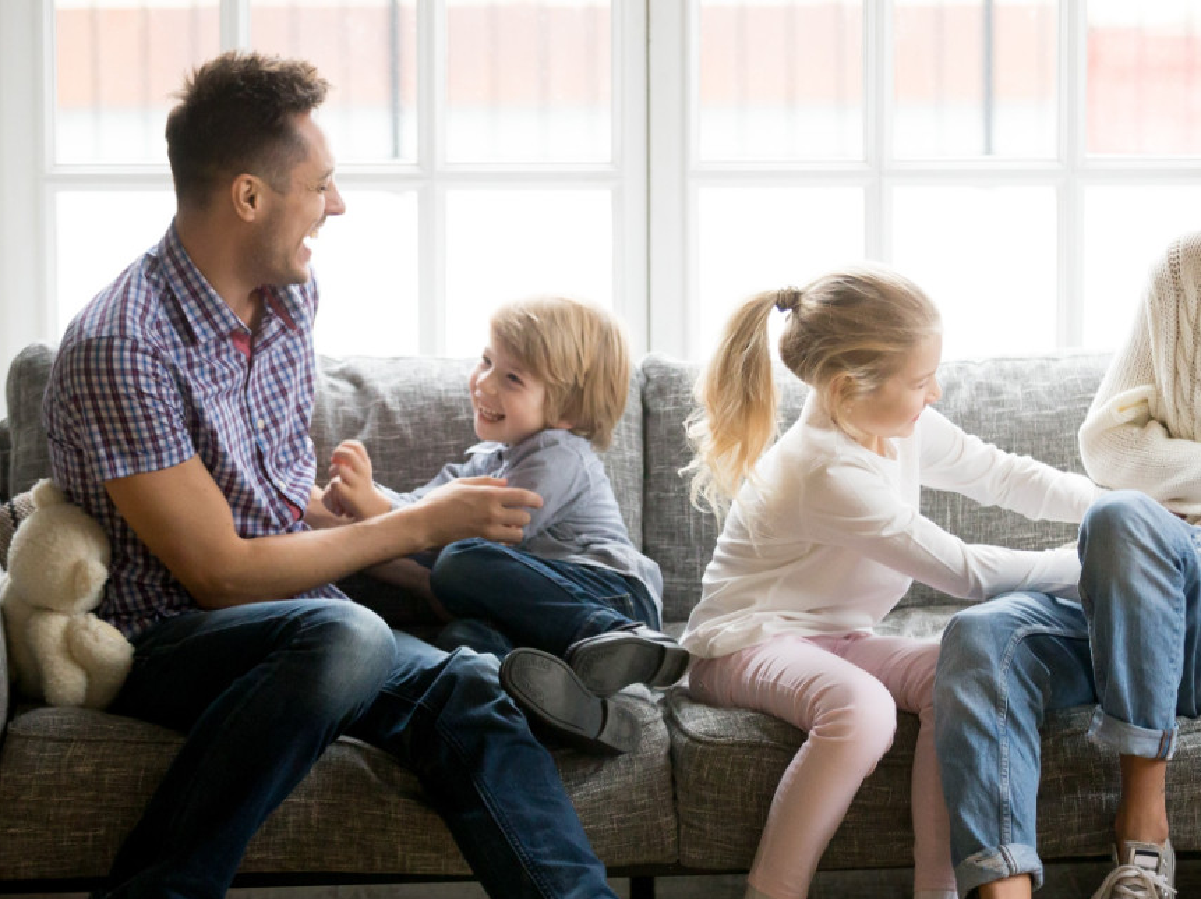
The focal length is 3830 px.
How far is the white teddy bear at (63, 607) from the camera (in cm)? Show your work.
Endpoints: (40, 480), (91, 709)
Physical size ≈ 30.8 cm
Size in pixels = √((91 − 40)² + (709 − 480)²) = 235 px
Depth = focal length × physical size / size in pixels = 3830 × 30.8 / 235 = 502.0 cm
